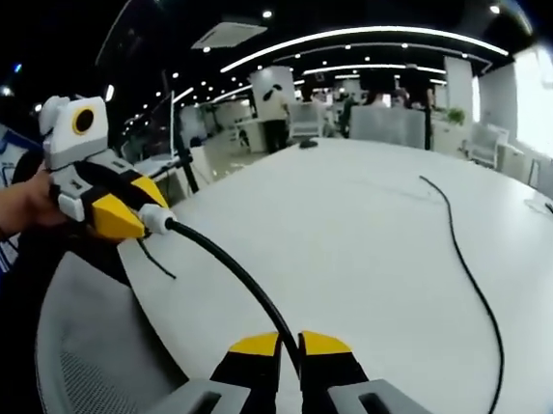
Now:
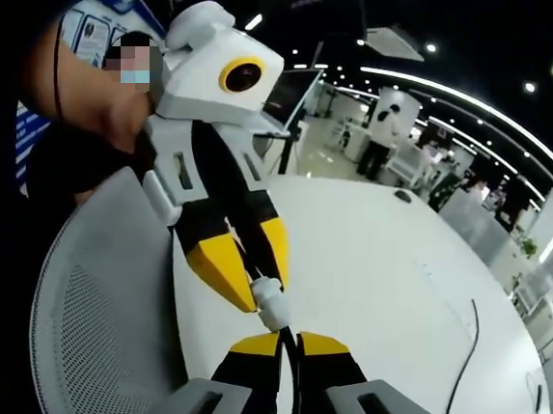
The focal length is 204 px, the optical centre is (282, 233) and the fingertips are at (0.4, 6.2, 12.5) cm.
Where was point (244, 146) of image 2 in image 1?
[111, 158]
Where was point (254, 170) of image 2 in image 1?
[121, 165]
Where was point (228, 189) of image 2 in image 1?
[106, 180]
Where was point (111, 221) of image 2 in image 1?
[74, 294]
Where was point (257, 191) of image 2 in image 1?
[124, 172]
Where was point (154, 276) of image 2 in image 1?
[129, 320]
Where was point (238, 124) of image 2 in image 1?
[101, 151]
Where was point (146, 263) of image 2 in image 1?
[119, 316]
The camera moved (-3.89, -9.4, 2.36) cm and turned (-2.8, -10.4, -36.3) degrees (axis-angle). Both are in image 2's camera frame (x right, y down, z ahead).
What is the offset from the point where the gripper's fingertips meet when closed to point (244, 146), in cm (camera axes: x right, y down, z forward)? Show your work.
Match in image 1: (111, 158)
Lens distortion: too large to triangulate
Depth ≈ 13.7 cm
Right of the camera ≈ -2.7 cm
Down from the camera ≈ -6.4 cm
From the fingertips = (right, down, depth) - fingertips = (-2.7, -6.4, 13.7) - (0.4, 6.2, 12.5) = (-3.1, -12.6, 1.2) cm
Between the fingers? no
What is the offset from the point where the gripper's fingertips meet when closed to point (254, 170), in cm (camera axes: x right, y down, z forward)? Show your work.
Match in image 1: (121, 165)
Lens distortion: too large to triangulate
Depth ≈ 13.7 cm
Right of the camera ≈ -1.9 cm
Down from the camera ≈ -4.4 cm
From the fingertips = (right, down, depth) - fingertips = (-1.9, -4.4, 13.7) - (0.4, 6.2, 12.5) = (-2.3, -10.6, 1.2) cm
Between the fingers? no
